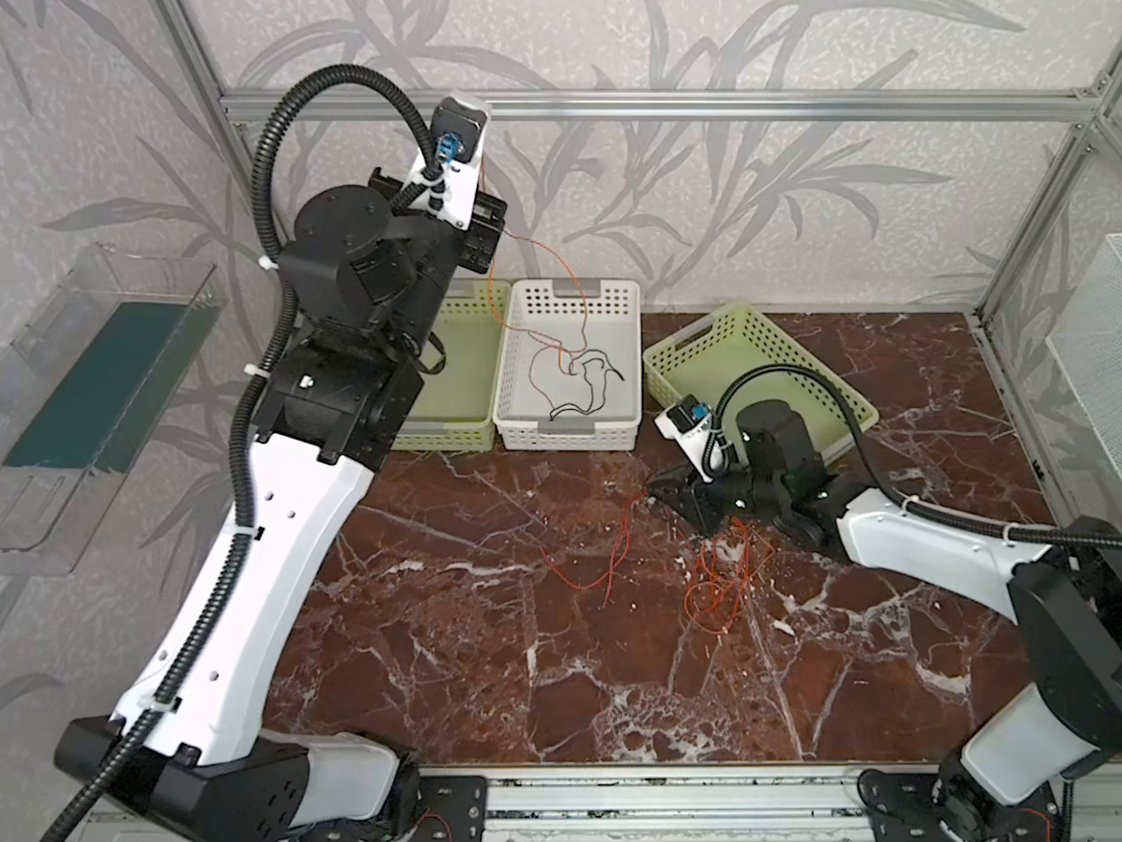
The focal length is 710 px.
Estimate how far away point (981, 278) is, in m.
1.232
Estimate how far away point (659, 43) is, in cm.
92.9
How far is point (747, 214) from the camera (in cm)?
113.9
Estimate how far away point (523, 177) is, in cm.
108.1
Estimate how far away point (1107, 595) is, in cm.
51.4
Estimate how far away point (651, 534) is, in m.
0.967
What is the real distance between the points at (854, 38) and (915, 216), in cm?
33.3
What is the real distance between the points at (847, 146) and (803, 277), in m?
0.260
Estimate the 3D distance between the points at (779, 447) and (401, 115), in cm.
45.2
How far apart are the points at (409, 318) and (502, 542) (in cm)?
54.5
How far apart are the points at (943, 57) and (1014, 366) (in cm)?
55.4
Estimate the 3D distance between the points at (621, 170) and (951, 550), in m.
0.738
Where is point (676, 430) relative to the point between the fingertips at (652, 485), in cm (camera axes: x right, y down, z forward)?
2.3, -7.4, -8.4
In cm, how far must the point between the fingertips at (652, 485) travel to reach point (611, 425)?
14.7
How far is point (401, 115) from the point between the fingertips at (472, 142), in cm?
16.6
